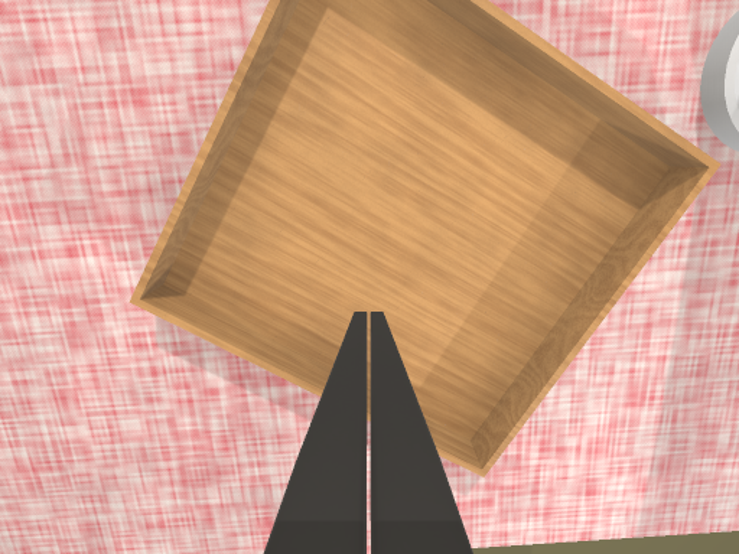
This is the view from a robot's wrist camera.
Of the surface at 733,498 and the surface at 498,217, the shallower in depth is the surface at 498,217.
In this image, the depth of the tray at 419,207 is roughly 25.8 cm.
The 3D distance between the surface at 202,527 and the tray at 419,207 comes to 28.3 cm.
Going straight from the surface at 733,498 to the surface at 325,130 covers 40.3 cm.
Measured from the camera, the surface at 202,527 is 31.9 cm away.
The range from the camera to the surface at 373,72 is 23.8 cm.
